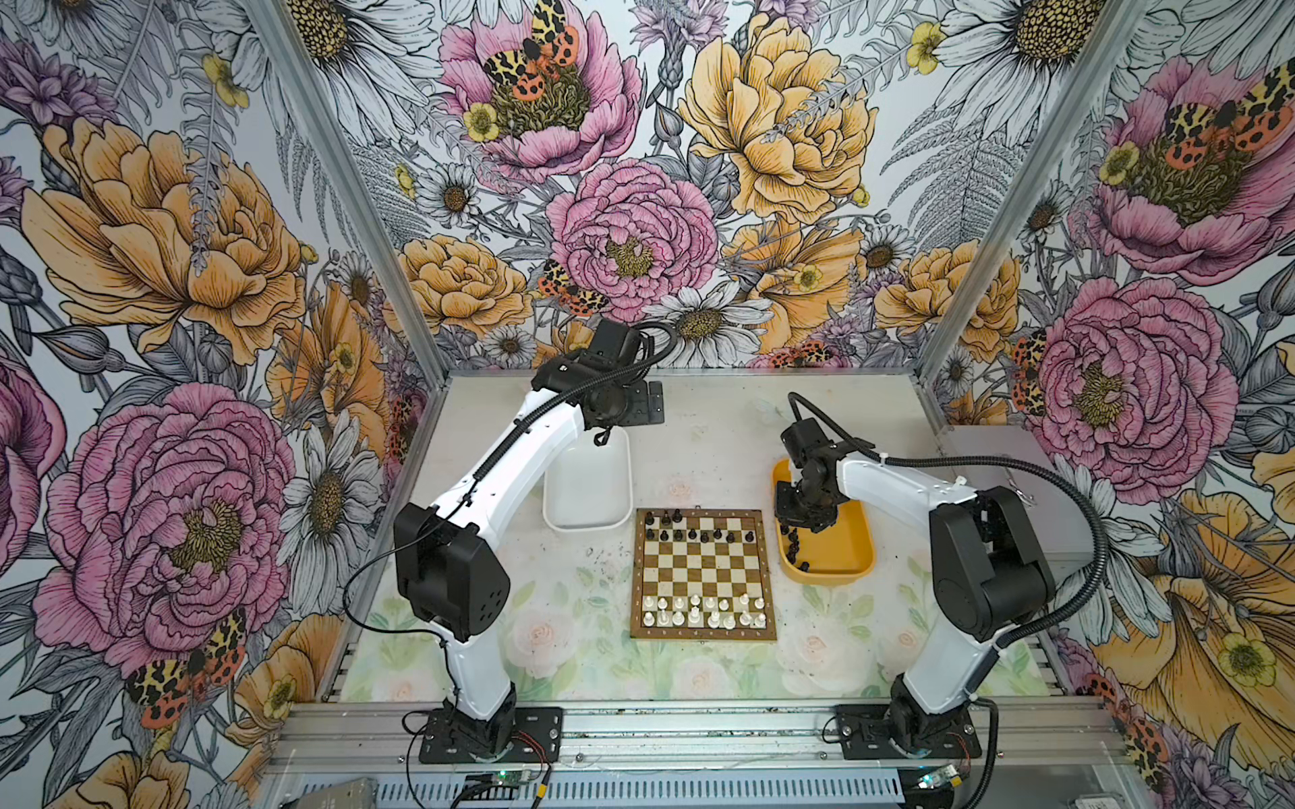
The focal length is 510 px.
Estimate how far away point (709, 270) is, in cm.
108.0
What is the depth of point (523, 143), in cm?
88.8
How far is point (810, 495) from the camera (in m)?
0.80
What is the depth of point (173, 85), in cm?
60.0
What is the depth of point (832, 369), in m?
1.30
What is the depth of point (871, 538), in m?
0.90
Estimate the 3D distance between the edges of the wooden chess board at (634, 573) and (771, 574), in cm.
24.1
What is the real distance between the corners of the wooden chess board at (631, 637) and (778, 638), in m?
0.24
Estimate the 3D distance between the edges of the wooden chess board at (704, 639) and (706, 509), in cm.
23.5
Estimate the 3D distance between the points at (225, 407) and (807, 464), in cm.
78.3
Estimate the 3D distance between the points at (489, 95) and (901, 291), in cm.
88.9
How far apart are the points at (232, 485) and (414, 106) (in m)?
0.64
